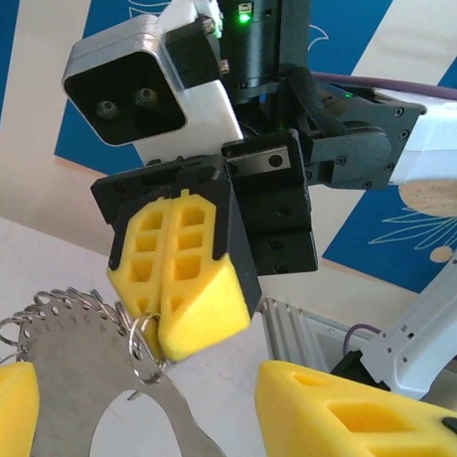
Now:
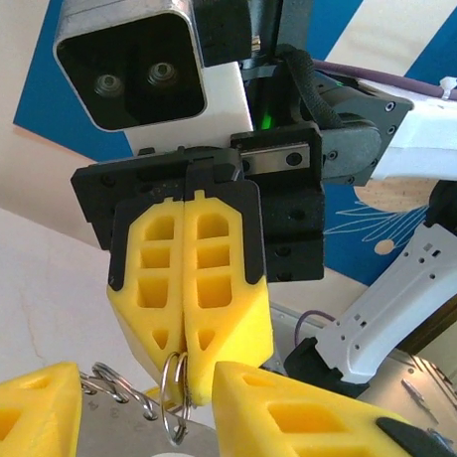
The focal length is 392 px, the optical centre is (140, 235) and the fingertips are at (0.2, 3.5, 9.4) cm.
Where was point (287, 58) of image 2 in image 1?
[289, 75]
